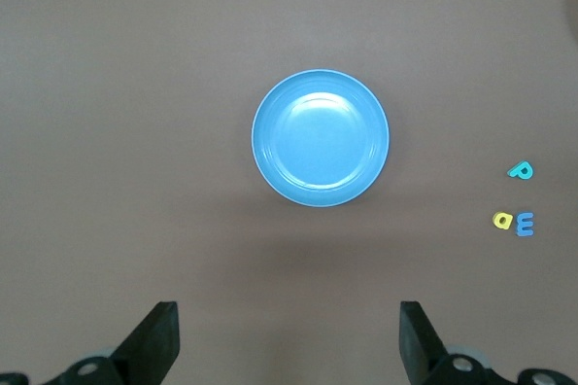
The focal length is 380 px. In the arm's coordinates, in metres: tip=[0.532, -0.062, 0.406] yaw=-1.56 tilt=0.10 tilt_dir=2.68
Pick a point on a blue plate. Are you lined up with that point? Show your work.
Blue plate: pixel (321, 126)
Going straight down, the gripper lands at: (318, 161)
Gap right in the image ≈ 0.005 m
Gap up in the image ≈ 0.051 m
Image right, in the arm's axes = (cos(yaw), sin(yaw)) = (cos(-1.56), sin(-1.56)) = (0.011, -1.000)
Image up, in the arm's axes = (-sin(yaw), cos(yaw)) = (1.000, 0.011)
Move = gap right · image right + gap up · image up = 0.005 · (0.011, -1.000) + 0.051 · (1.000, 0.011) = (0.051, -0.004) m
New position = tip + move = (0.532, -0.062) + (0.051, -0.004) = (0.583, -0.066) m
Distance to move = √(0.051² + (-0.004)²) = 0.051 m
Lined up (within 0.02 m)? 0.051 ≥ 0.02, so no
